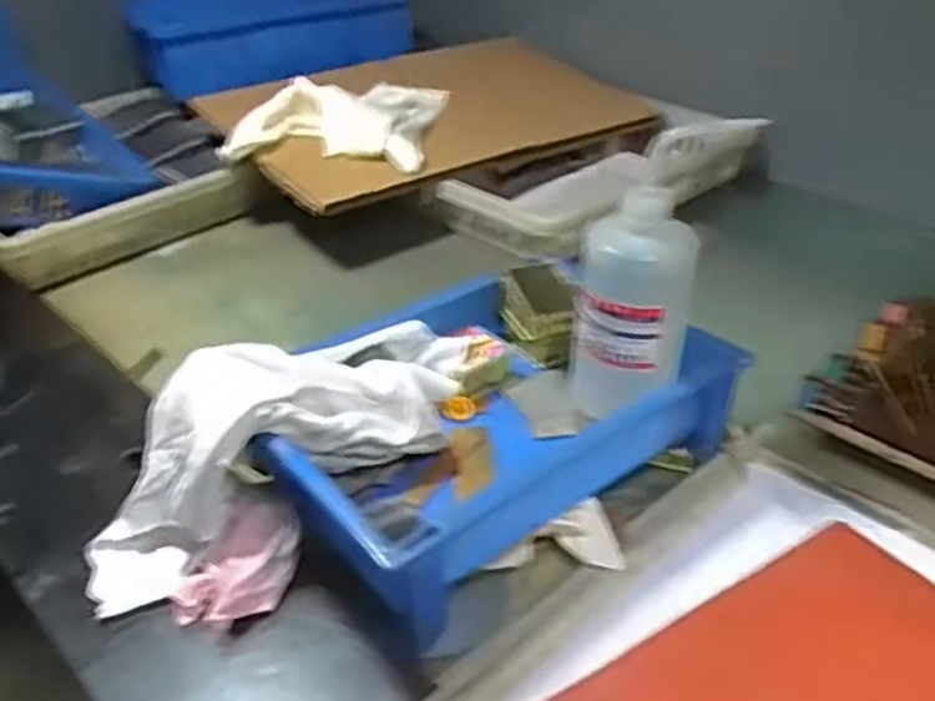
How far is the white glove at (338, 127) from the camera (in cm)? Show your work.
Edges: (218, 150), (424, 164)
Actual size ≈ 23.3 cm
Size in the image = √((424 - 218)² + (164 - 150)²) = 206 px
Focal length ≈ 860 px
Distance = focal length · actual size / size in the image = 860 · 23.3 / 206 = 97.3 cm
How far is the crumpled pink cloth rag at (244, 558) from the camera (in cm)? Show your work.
Edges: (273, 492), (181, 626)
Actual size ≈ 10.0 cm
Size in the image = √((273 - 181)² + (626 - 492)²) = 163 px
Distance = focal length · actual size / size in the image = 860 · 10.0 / 163 = 52.8 cm
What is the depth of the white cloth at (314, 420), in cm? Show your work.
Edges: (84, 552), (469, 341)
Actual size ≈ 28.4 cm
Size in the image = √((469 - 84)² + (552 - 341)²) = 439 px
Distance = focal length · actual size / size in the image = 860 · 28.4 / 439 = 55.6 cm
